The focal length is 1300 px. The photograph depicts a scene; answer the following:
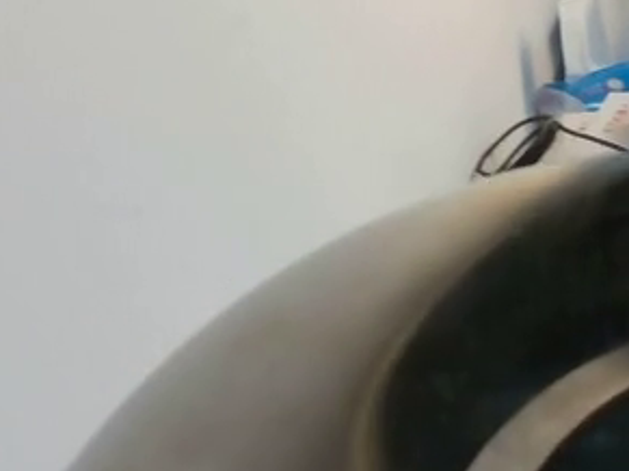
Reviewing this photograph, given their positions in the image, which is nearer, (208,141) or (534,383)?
(534,383)

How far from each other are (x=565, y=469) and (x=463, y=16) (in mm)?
784

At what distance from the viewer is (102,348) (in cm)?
54.5

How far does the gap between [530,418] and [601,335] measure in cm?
1.8

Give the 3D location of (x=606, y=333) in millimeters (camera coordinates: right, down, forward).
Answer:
(42, 14, 188)

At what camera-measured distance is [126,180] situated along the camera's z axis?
0.553 metres

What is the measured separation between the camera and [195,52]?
59.7cm

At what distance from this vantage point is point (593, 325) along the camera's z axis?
190 millimetres

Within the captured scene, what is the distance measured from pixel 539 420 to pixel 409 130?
665 mm

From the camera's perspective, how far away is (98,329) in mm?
541

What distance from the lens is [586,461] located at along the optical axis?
17.2 centimetres

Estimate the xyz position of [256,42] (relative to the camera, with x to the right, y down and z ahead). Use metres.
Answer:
(-0.029, -0.096, 0.649)

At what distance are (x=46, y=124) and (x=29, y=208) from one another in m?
0.033

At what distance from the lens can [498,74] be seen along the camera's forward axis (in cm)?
100.5

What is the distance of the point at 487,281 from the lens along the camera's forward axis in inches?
7.89

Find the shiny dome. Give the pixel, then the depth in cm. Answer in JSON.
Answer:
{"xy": [398, 348], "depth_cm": 19.6}
